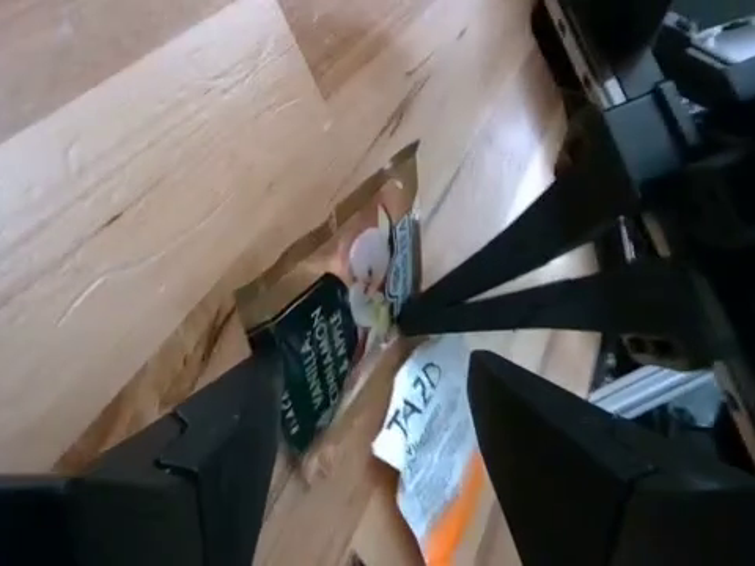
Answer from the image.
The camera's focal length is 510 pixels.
To grab the white Tazo sachet at pixel <425, 441>, do I steer left or right? Answer in JSON. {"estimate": "right"}
Advance the TCP 2.3 cm along its approach direction: would it remain short of the white Tazo sachet at pixel <425, 441>? Answer in JSON. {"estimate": true}
Give the up/down error between the gripper's forward axis and the white Tazo sachet at pixel <425, 441>, measured in the wrist camera view. I need it in centimetres. Answer in JSON. Use signs: + is up. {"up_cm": -4.9}
